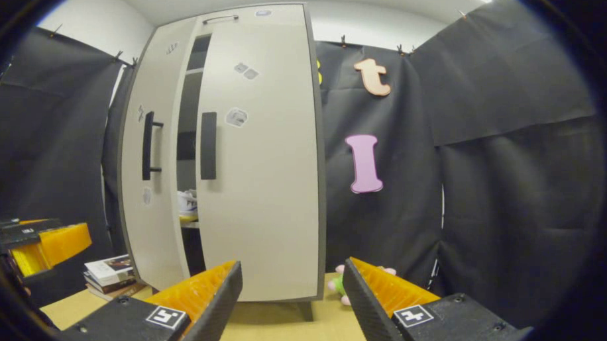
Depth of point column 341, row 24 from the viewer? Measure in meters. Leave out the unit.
1.133
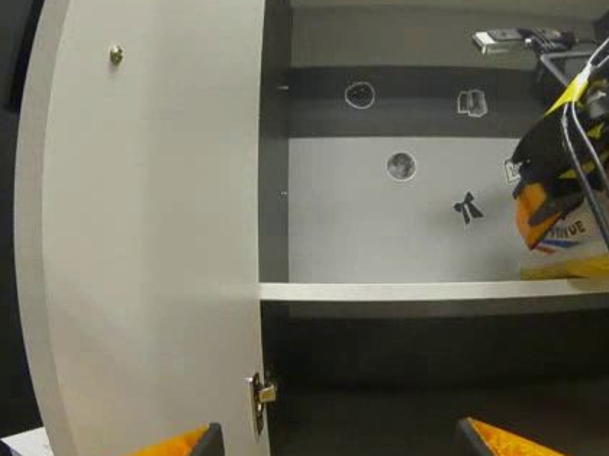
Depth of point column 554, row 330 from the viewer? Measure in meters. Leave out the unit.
0.571
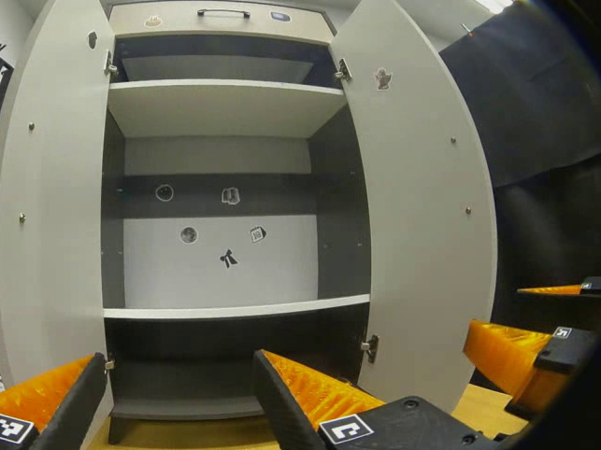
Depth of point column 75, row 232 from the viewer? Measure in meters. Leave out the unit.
0.285
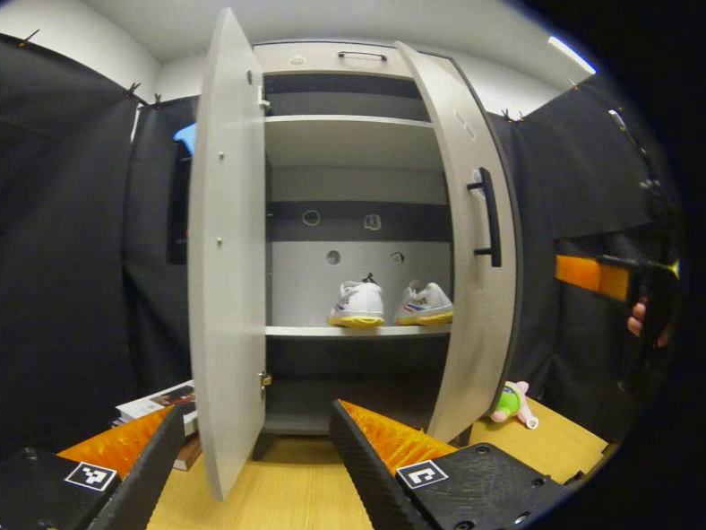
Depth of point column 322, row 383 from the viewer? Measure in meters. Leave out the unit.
0.630
